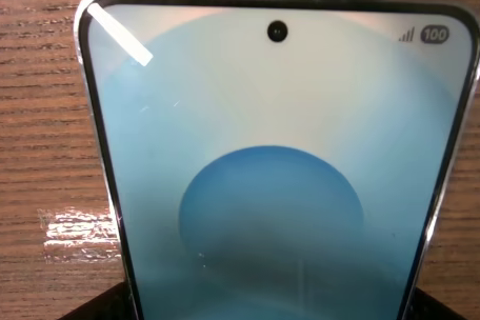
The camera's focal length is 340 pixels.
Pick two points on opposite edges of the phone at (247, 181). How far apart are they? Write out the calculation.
Actual size ≈ 7.0 cm
Endpoints: (106, 179), (444, 186)
Size in pixels = √((444 − 106)² + (186 − 179)²) = 338 px
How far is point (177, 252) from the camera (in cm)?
7.8
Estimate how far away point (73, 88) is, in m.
0.072
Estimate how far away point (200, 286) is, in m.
0.082
